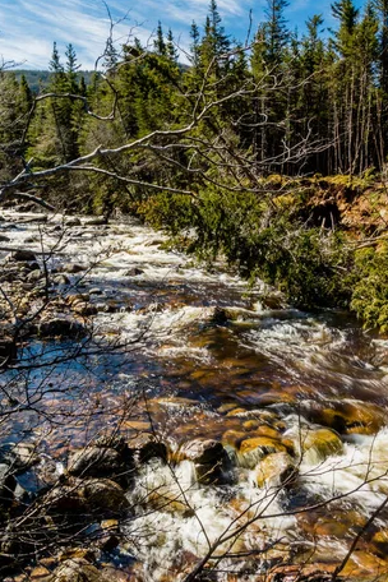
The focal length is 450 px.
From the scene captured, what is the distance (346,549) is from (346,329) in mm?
6935

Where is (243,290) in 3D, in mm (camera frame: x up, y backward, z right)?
(24, -14305, 1570)

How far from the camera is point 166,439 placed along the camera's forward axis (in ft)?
21.2

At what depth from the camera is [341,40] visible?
36.9m

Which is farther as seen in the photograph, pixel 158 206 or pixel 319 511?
pixel 158 206

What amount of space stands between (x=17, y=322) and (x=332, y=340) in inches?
361

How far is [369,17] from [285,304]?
106 ft

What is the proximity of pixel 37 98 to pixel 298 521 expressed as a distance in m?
4.87

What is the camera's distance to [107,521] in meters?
5.00

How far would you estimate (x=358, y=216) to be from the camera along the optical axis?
71.0ft

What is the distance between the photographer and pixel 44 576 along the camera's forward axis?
4254mm

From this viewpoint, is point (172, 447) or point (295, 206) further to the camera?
point (295, 206)

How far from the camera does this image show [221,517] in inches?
198

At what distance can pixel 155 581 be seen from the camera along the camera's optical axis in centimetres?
435

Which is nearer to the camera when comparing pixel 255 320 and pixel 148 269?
pixel 255 320

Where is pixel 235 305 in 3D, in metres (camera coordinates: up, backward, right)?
(-0.41, -12.69, 1.18)

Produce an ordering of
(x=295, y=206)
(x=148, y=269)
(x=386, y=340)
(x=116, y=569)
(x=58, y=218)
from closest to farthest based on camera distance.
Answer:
(x=116, y=569)
(x=386, y=340)
(x=295, y=206)
(x=148, y=269)
(x=58, y=218)

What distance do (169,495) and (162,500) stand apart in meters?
0.10

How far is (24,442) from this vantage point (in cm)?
632

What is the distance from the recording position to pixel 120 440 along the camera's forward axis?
5876mm

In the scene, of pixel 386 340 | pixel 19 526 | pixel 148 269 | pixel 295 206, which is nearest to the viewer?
pixel 19 526

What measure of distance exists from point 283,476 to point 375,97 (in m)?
40.7

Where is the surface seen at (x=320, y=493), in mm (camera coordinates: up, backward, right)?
(-2454, -5486, 1543)
